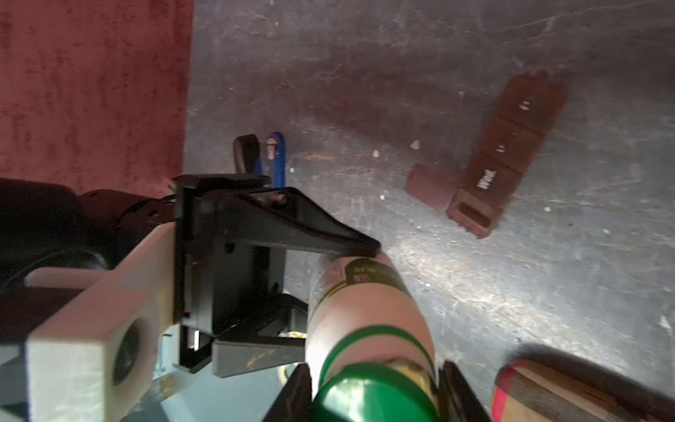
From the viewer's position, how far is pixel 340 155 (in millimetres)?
367

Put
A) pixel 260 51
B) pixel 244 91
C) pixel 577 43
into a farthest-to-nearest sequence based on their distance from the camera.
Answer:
pixel 244 91
pixel 260 51
pixel 577 43

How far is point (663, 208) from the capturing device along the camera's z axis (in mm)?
177

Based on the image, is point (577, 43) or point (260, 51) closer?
point (577, 43)

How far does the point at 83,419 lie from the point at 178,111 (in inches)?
27.12

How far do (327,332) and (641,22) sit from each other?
9.98 inches

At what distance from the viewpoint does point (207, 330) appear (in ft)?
0.562

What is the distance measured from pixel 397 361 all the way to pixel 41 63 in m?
0.698

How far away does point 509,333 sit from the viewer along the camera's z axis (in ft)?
0.825

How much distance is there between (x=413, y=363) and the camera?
88 millimetres

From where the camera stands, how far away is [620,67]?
0.185 meters

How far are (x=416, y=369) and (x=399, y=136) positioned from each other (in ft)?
0.825

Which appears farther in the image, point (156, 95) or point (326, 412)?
point (156, 95)

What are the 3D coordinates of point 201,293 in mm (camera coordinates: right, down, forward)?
(-68, 39, 170)

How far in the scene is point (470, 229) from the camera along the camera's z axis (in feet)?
0.808

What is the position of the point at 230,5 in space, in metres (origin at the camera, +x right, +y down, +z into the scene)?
(-0.162, -0.296, 0.499)

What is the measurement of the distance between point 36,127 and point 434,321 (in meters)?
0.674

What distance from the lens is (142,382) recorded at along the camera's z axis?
0.396 feet

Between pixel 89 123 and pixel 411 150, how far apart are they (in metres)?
0.597

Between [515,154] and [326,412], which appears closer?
[326,412]

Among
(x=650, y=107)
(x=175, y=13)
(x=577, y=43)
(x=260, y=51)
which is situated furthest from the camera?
(x=175, y=13)

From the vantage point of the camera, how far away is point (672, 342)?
0.591 feet

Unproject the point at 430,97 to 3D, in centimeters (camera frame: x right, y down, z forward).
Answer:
(8.7, -9.8, 28.1)
